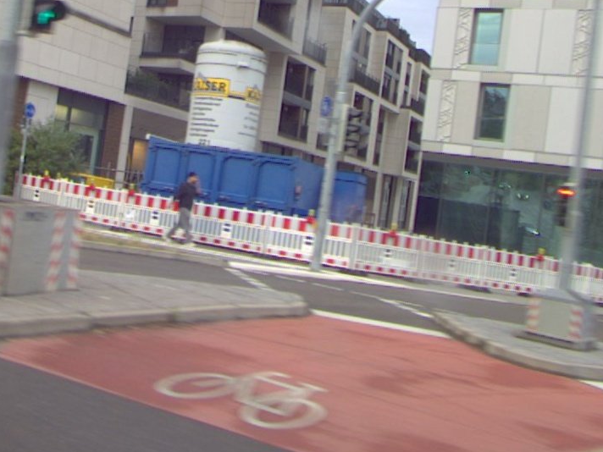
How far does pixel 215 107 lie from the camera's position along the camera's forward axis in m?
27.6

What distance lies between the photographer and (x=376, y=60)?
258 feet

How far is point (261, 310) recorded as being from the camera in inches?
352

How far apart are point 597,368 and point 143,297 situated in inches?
183

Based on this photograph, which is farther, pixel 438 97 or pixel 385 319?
pixel 438 97

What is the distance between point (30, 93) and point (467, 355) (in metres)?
28.8

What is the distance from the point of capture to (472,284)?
70.9 feet

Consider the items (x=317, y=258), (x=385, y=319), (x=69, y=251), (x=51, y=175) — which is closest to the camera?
(x=69, y=251)

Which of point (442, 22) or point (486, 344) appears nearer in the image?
point (486, 344)

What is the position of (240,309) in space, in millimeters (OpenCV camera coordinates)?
(-654, 821, 8711)

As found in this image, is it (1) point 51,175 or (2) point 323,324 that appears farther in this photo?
(1) point 51,175

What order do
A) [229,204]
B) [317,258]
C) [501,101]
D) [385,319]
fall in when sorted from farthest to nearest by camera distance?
[501,101]
[229,204]
[317,258]
[385,319]

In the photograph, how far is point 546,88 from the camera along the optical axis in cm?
3350

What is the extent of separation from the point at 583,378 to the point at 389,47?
73.6 m

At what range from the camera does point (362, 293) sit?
596 inches

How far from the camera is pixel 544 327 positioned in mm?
10167

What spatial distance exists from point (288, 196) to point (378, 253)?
117 inches

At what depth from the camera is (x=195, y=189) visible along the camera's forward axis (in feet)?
73.5

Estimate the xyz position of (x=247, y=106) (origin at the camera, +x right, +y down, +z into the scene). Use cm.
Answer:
(-185, -387, 2787)

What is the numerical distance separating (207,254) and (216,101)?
10.0 m

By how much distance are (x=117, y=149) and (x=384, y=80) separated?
4348 centimetres

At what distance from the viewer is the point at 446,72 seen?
34918mm

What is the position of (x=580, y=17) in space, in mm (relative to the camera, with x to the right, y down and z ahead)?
(10310, -7648, 33067)
